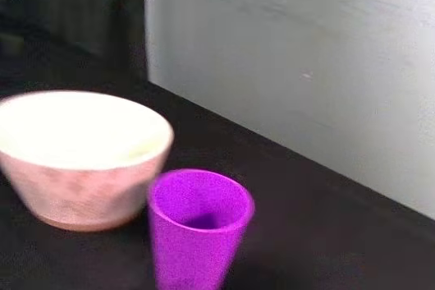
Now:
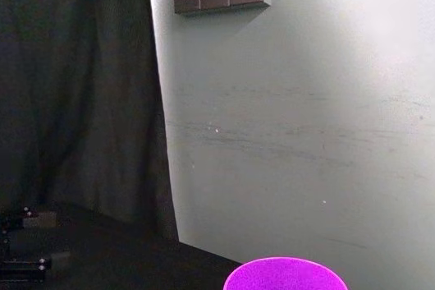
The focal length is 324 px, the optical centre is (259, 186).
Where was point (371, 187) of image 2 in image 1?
[356, 66]
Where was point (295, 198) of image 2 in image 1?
[278, 66]
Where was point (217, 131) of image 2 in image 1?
out of view
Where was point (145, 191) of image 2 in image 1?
[118, 30]
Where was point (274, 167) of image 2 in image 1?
[262, 27]
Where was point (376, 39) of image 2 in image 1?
out of view
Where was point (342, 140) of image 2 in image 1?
[340, 7]
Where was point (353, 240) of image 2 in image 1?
[325, 119]
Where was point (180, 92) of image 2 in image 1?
out of view
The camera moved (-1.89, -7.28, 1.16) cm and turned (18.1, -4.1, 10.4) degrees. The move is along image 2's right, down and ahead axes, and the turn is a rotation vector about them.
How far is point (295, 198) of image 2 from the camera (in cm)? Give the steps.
Same point in image 1: (278, 66)
Lens distortion: small
Corrected for the turn = (278, 66) rotated by (-18.1, 4.1, -10.4) degrees = (288, 169)
Shift in y = 169 − 198 = -29 px
Pixels from centre = 169 − 186 = -17 px
Depth = (focal length × move down − pixels from centre × move ahead) / shift = (324 × (-7.28) − (-17) × 1.16) / (-29) = (-2358.72 − (-19.72)) / (-29) = -2339 / (-29) = 80.7 cm
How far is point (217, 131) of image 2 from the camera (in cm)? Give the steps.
Same point in image 1: out of view, so can't triangulate
Depth ≈ 88.4 cm
